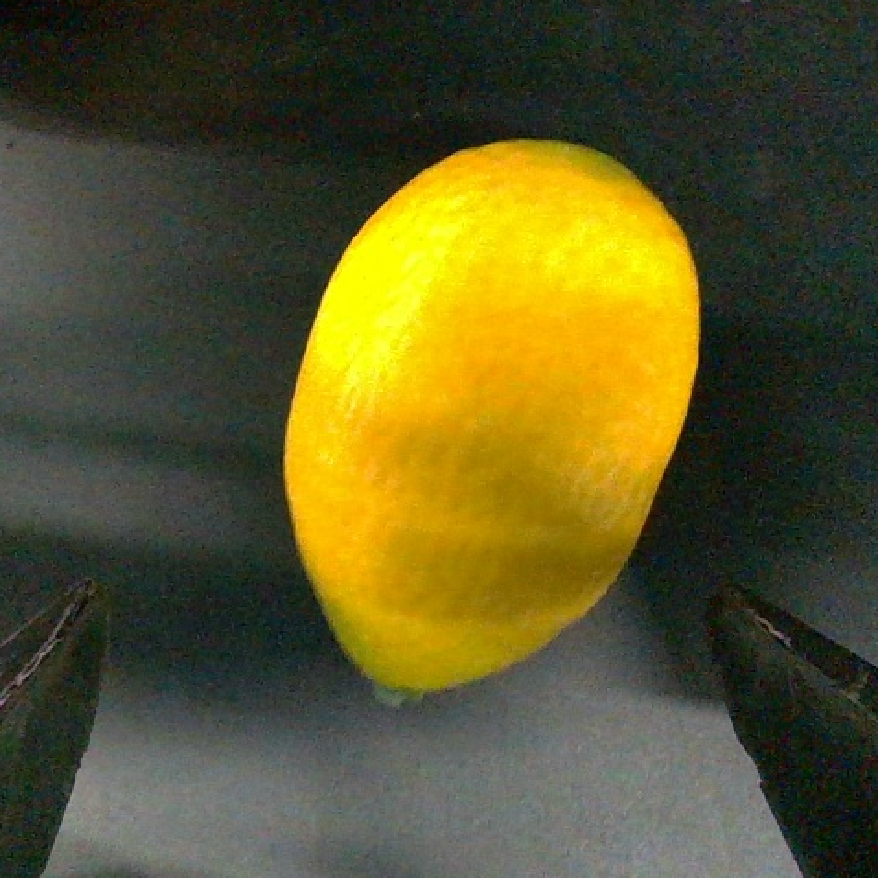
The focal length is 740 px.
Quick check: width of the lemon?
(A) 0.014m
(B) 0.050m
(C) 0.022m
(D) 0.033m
(B)
